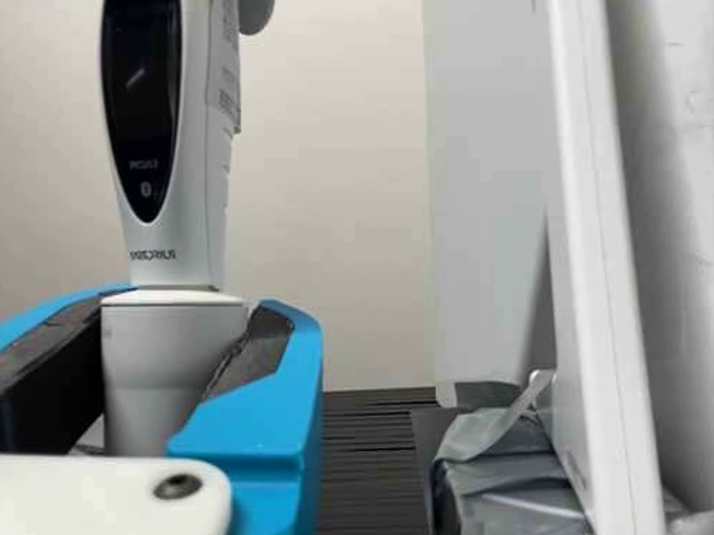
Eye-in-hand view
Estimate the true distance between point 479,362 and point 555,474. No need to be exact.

~8 inches.

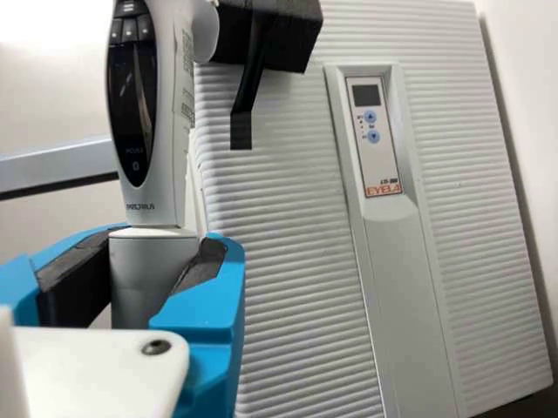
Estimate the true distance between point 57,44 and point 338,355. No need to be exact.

~39 inches.

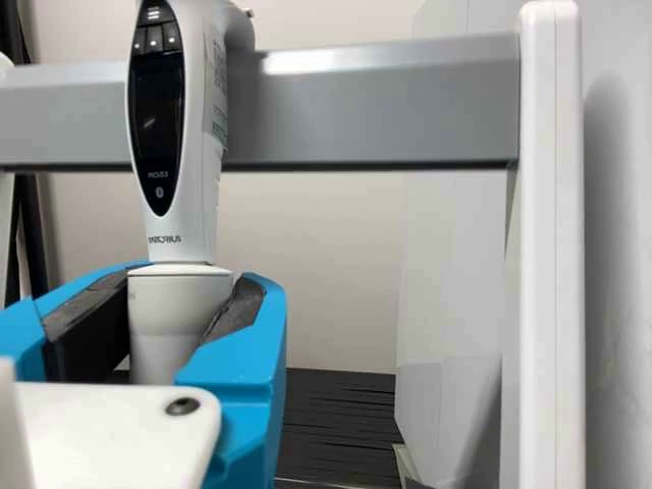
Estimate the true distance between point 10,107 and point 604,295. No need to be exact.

~11 inches.

